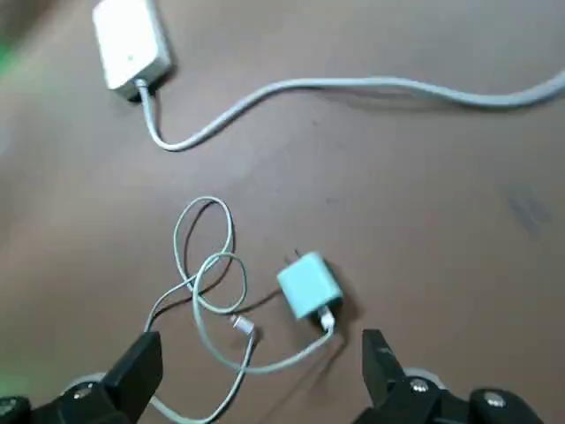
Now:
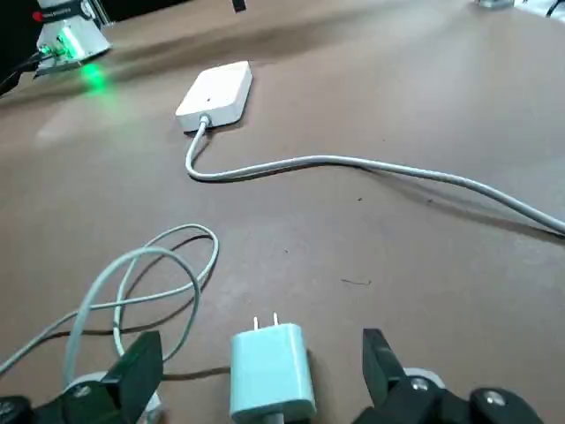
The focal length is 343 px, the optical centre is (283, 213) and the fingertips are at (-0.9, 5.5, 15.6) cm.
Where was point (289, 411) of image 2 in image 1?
[328, 301]
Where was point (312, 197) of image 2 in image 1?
[275, 134]
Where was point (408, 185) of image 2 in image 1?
[347, 93]
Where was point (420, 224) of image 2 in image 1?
[367, 131]
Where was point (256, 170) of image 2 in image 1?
[217, 124]
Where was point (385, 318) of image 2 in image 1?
[368, 223]
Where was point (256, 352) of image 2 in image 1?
[296, 280]
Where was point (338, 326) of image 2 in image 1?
[338, 237]
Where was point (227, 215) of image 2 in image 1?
[215, 175]
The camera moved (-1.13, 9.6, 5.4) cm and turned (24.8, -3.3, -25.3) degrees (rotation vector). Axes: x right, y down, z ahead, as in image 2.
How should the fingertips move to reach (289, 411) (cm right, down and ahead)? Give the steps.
Match in image 1: (328, 301)
Lens distortion: small
Without the rotation = (328, 301) rotated by (-24.8, 3.3, 25.3) degrees = (270, 509)
Shift in y = 509 - 411 = 98 px
Pixels from centre = 509 - 213 = 296 px
Depth = (focal length · move down - pixels from centre · move ahead) / shift = (343 · 9.6 - 296 · 5.4) / 98 = (3292.8 - 1598.4) / 98 = 1694.4 / 98 = 17.3 cm
Right of the camera = (x - centre x) · depth / focal length = (289 - 283) · 17.3 / 343 = 0.3 cm
Down from the camera = (y - centre y) · depth / focal length = (411 - 213) · 17.3 / 343 = 10.0 cm
Offset = (right, down, depth) - fingertips = (0.3, 10.0, 17.3) - (-0.9, 5.5, 15.6) = (1.2, 4.5, 1.7) cm
Is that point where the fingertips would close? no
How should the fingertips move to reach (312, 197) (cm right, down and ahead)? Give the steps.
Match in image 1: (275, 134)
Lens distortion: small
Without the rotation = (275, 134) rotated by (-24.8, 3.3, 25.3) degrees = (296, 289)
Shift in y = 289 - 197 = 92 px
Pixels from centre = 289 - 213 = 76 px
Depth = (focal length · move down - pixels from centre · move ahead) / shift = (343 · 9.6 - 76 · 5.4) / 92 = (3292.8 - 410.4) / 92 = 2882.4 / 92 = 31.3 cm
Right of the camera = (x - centre x) · depth / focal length = (312 - 283) · 31.3 / 343 = 2.6 cm
Down from the camera = (y - centre y) · depth / focal length = (197 - 213) · 31.3 / 343 = -1.5 cm
Offset = (right, down, depth) - fingertips = (2.6, -1.5, 31.3) - (-0.9, 5.5, 15.6) = (3.5, -7.0, 15.7) cm
Is that point where the fingertips would close? no
